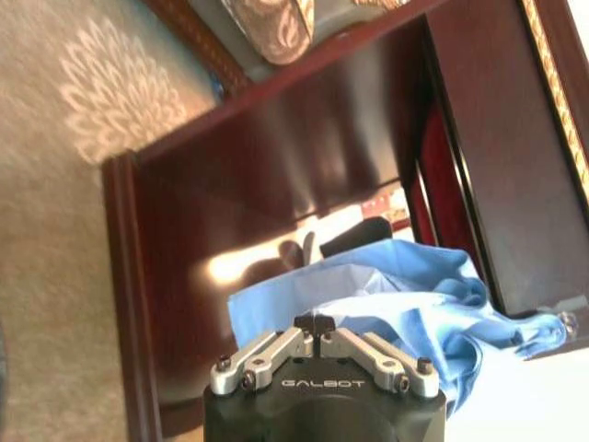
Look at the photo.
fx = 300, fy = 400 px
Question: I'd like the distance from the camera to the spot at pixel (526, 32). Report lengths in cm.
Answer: around 44.9 cm

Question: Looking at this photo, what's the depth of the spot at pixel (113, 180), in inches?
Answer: around 23.9 in

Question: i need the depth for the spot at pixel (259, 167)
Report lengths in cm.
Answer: around 77.2 cm

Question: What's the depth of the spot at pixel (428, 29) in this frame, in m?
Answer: around 0.484 m

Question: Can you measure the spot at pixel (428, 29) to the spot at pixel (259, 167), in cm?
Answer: around 44.4 cm

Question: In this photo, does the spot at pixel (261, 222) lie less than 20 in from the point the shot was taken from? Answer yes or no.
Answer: no

